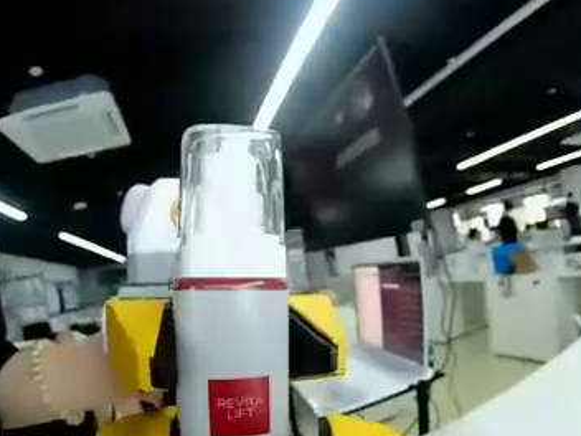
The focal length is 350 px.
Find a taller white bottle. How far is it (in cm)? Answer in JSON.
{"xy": [228, 286], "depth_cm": 8.3}
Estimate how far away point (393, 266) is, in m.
0.75
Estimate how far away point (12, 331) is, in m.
4.44
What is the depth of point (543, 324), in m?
1.93
